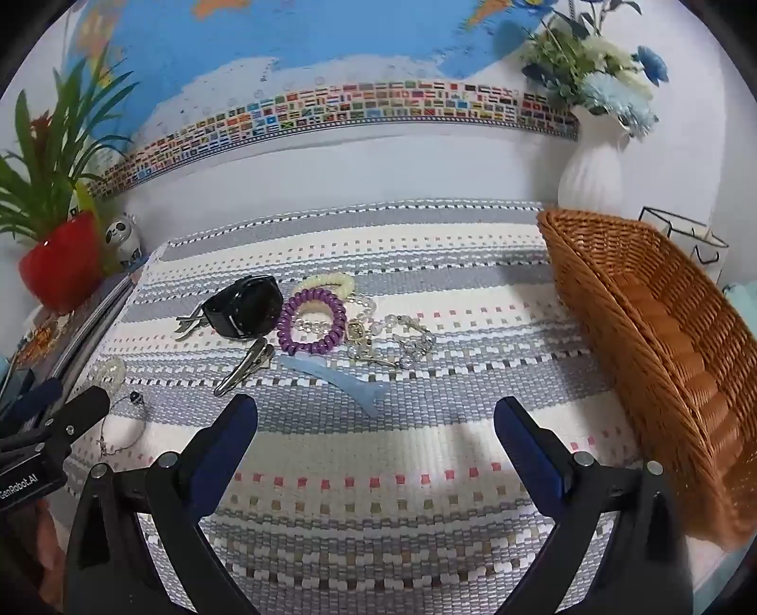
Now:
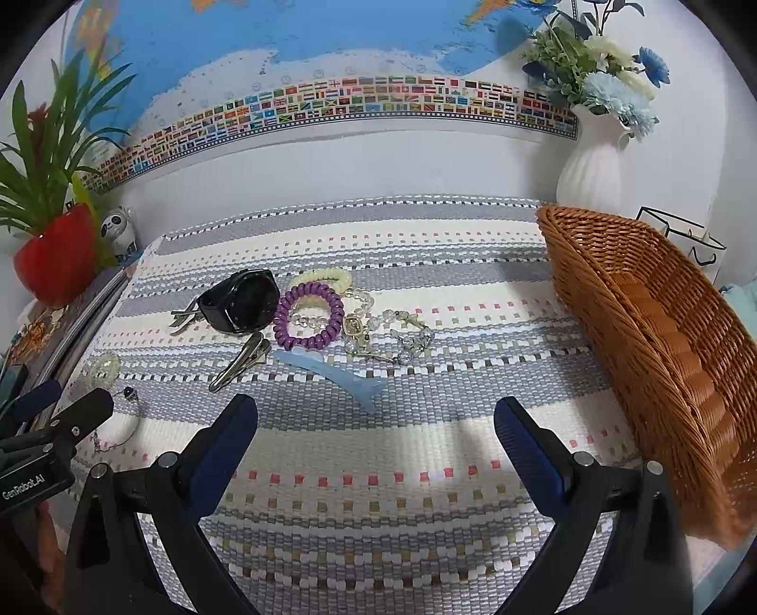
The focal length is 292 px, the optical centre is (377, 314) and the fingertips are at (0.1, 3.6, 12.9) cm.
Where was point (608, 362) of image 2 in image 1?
[609, 364]
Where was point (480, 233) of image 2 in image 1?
[482, 237]
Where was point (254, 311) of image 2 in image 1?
[258, 316]
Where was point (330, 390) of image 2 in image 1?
[333, 394]
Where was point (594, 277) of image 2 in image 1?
[593, 279]
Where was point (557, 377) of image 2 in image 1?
[558, 379]
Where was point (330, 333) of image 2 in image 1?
[332, 338]
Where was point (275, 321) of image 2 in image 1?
[279, 327]
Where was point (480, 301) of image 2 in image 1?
[481, 304]
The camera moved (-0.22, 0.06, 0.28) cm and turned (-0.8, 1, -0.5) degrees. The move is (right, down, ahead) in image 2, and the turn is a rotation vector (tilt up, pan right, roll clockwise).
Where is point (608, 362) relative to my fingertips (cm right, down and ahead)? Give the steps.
Match in image 1: (609, 364)
Lens distortion: too large to triangulate
Estimated depth ~ 14.8 cm
Right of the camera ~ 15.4 cm
Down from the camera ~ 3.2 cm
From the fingertips = (right, down, depth) - fingertips = (15.4, 3.2, 14.8) - (0.1, 3.6, 12.9) = (15.3, -0.4, 1.9) cm
Between the fingers? no
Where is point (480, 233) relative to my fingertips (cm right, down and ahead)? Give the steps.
Match in image 1: (482, 237)
Lens distortion: small
With the camera's turn undone = (482, 237) rotated by (0.8, -1, 0.5) degrees = (477, 234)
Disparity in x = 477 - 480 = -3 px, too small to triangulate
Estimated depth ~ 31.1 cm
Right of the camera ~ 11.8 cm
Down from the camera ~ -9.3 cm
From the fingertips = (right, down, depth) - fingertips = (11.8, -9.3, 31.1) - (0.1, 3.6, 12.9) = (11.7, -12.9, 18.2) cm
Between the fingers? no
